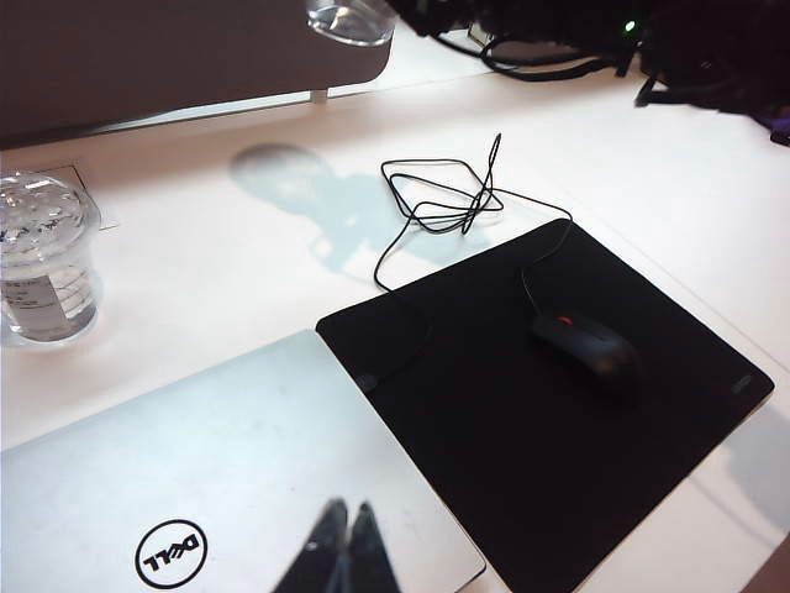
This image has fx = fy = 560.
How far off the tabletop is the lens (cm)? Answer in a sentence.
The camera is at 39.0 centimetres.
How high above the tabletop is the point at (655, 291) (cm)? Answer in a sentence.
It's 0.0 centimetres up.
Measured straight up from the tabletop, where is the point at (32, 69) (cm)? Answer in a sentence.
Its height is 9.1 centimetres.
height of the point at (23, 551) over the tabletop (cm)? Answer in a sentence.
It's 2.0 centimetres up.
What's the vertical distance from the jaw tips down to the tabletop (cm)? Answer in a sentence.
The tips are 29.5 centimetres up.
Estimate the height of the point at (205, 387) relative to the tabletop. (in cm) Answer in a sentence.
It's 1.8 centimetres up.
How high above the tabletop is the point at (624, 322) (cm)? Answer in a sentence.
Its height is 0.0 centimetres.
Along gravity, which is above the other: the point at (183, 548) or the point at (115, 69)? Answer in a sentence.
It's the point at (115, 69).
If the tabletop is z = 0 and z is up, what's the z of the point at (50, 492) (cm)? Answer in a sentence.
It's 1.9 centimetres up.
